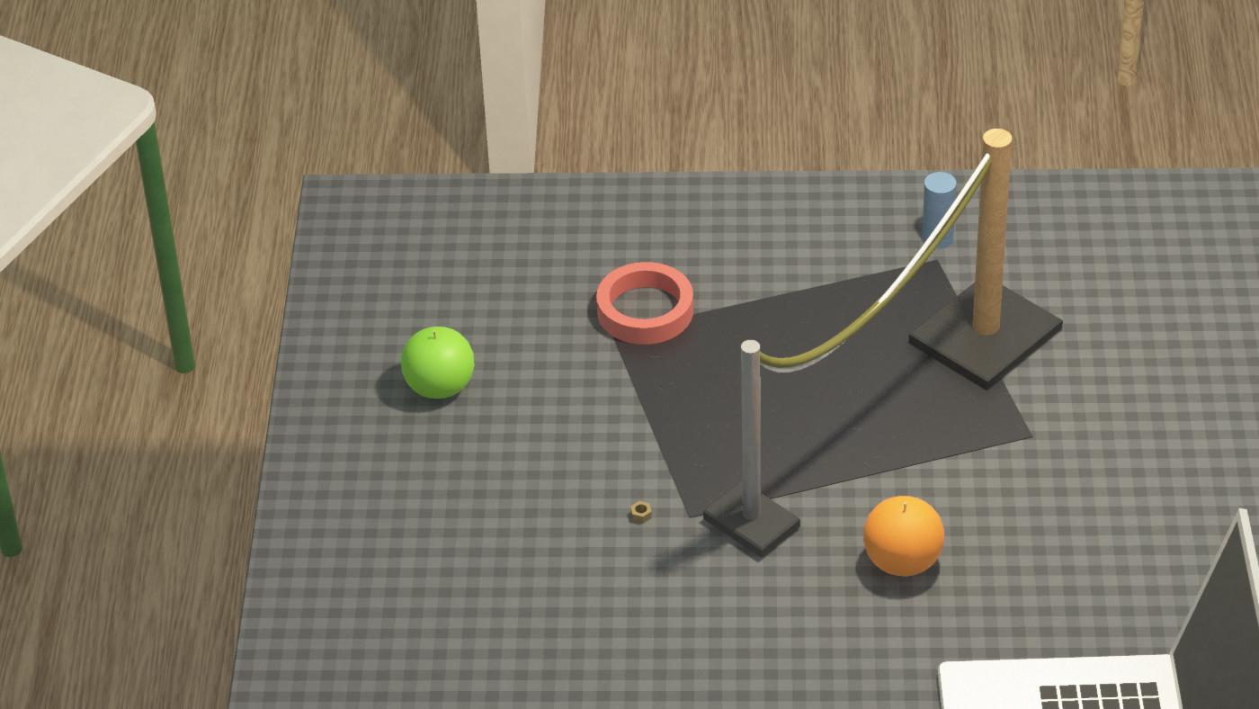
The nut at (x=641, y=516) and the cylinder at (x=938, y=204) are 51 cm apart.
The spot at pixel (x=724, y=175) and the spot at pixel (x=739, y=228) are 9 cm apart.
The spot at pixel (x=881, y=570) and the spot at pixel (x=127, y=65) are 205 cm apart.
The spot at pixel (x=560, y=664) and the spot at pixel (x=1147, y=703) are 56 cm apart.
